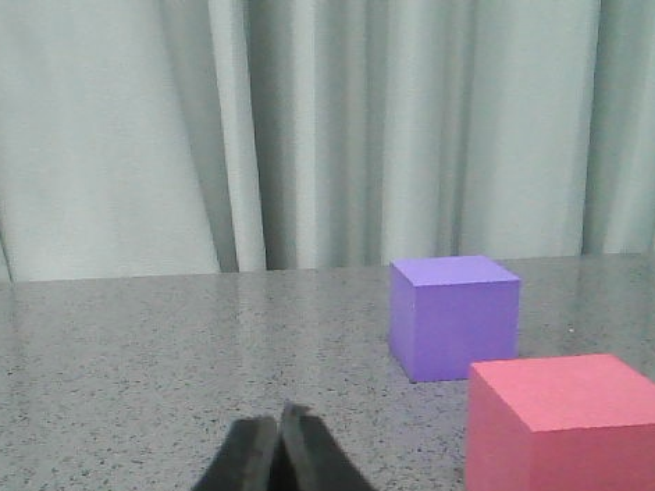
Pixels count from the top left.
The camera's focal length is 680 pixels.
### the purple block at (455, 305) broader than 3 centimetres
Format: JSON
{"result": true}

### What depth does the camera see the purple block at (455, 305) at? Report lengths in centimeters. Format: JSON
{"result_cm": 38.7}

